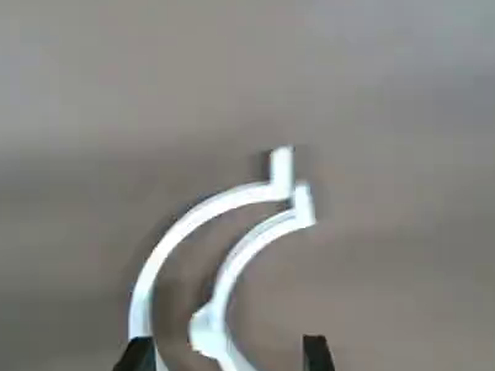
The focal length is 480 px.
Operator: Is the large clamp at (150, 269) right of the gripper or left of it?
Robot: left
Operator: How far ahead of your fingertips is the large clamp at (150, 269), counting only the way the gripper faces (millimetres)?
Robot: 106 millimetres
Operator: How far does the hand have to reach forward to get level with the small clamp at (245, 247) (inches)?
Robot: 4.3 inches
